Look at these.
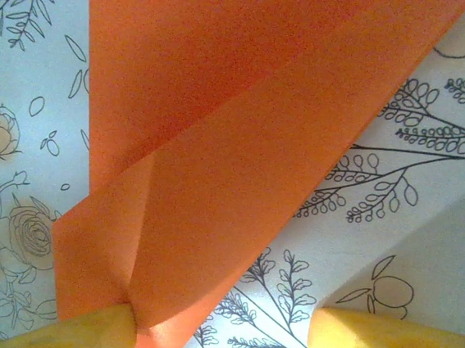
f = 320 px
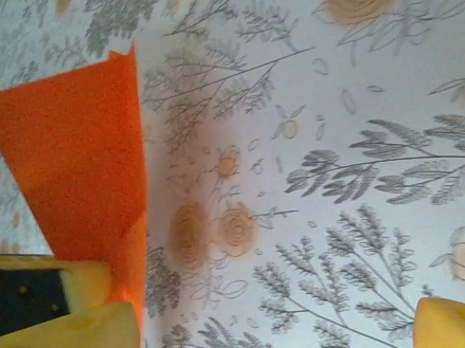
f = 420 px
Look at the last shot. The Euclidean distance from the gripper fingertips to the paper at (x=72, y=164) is 16.4 cm.
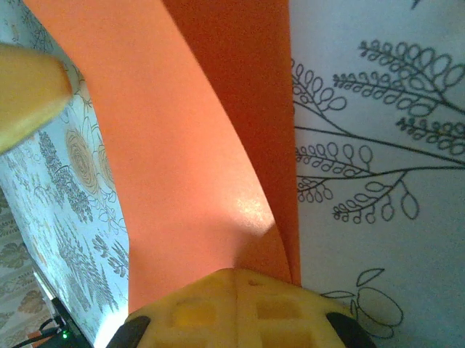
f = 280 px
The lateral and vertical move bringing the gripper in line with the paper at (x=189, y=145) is 1.5 cm left and 4.3 cm up.
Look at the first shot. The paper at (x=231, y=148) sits 5.0 cm from the gripper's fingertips.
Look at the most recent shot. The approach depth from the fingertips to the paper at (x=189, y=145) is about 1.2 cm.
